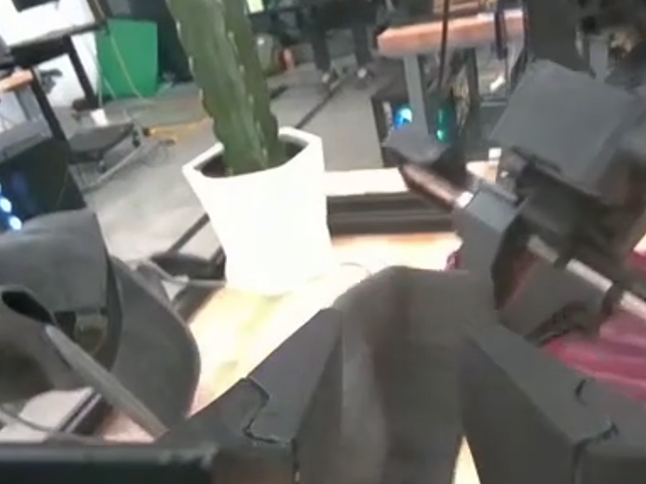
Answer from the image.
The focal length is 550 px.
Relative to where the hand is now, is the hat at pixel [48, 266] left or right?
Confirmed: left.
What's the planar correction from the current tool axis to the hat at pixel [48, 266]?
The gripper should go 23.8 cm left and 10.3 cm down.
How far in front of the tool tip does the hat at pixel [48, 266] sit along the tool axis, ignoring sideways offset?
It's 28.0 cm.
